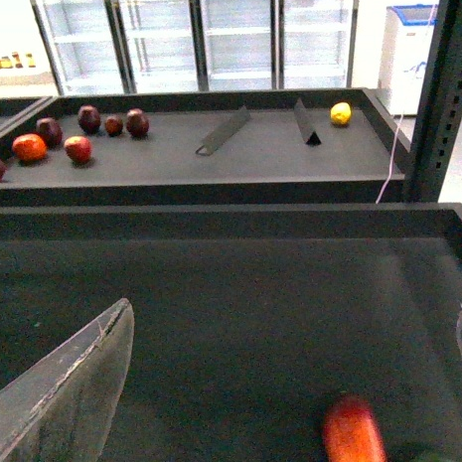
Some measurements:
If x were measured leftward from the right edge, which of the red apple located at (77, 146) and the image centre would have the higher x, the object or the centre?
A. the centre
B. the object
B

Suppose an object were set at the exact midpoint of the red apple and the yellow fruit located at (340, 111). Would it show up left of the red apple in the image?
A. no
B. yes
A

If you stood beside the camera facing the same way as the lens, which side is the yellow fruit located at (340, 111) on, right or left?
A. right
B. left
A

